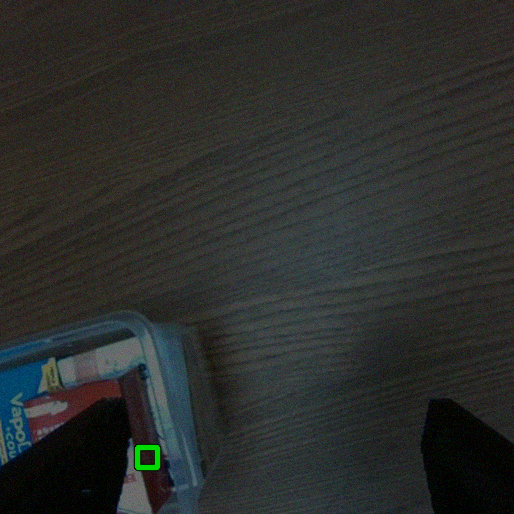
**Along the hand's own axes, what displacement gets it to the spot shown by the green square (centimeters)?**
Left: 7.5 centimeters, then down: 16.0 centimeters, then forward: 13.4 centimeters.

